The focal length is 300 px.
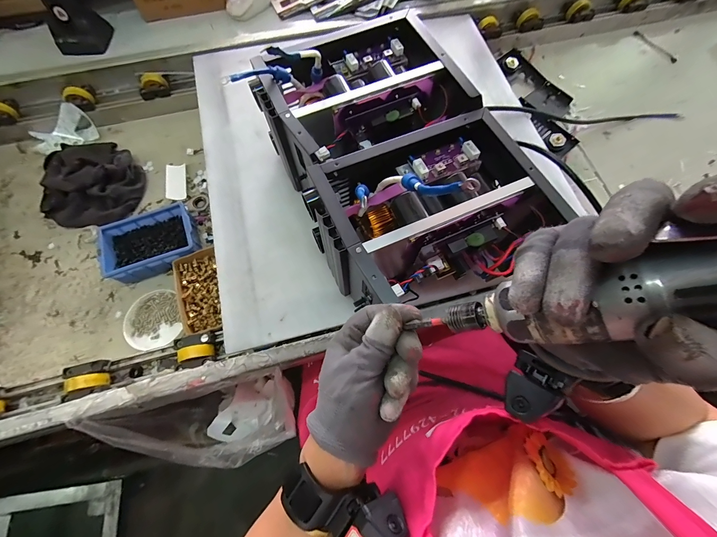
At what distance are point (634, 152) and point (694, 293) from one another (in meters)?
0.748

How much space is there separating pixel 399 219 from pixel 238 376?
0.290 m

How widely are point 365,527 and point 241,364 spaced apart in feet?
0.833

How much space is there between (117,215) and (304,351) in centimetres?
46.6

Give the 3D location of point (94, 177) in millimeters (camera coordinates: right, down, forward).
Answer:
(-477, -165, 544)

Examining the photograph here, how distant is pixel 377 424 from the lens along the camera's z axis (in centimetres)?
22.5

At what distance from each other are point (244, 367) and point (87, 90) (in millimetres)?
657

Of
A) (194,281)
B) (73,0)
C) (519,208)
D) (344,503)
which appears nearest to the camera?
(344,503)

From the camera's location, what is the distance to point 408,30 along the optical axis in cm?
42.0

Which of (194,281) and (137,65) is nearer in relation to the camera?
(194,281)

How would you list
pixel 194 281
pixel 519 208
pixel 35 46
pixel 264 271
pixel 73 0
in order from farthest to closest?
pixel 35 46 > pixel 73 0 > pixel 194 281 > pixel 264 271 > pixel 519 208

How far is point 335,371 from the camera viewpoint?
0.231 m

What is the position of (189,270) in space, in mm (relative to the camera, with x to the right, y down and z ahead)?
(-281, 3, 501)

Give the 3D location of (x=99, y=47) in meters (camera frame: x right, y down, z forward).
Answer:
(-0.509, -0.435, 0.593)

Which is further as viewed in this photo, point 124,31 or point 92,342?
point 124,31

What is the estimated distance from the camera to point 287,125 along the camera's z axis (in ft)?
1.138

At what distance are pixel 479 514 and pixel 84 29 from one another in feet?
3.082

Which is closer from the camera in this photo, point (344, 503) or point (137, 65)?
point (344, 503)

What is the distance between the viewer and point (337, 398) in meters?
0.220

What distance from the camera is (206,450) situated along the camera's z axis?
1.569 ft

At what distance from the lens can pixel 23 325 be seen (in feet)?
1.631

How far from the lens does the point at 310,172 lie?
328 mm

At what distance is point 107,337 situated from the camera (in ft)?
1.609
